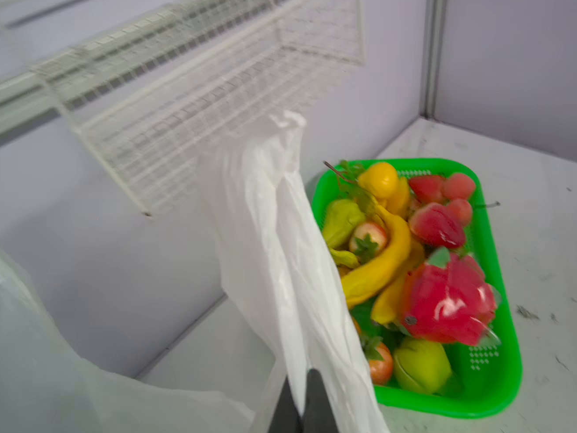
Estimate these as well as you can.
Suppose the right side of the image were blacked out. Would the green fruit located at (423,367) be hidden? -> Yes.
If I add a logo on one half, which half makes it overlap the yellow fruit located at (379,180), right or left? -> Right.
